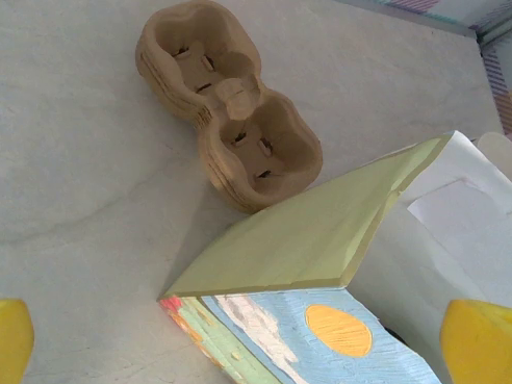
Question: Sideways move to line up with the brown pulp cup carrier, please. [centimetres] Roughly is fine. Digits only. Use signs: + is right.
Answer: -4

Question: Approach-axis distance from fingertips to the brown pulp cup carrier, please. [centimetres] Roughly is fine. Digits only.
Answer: 37

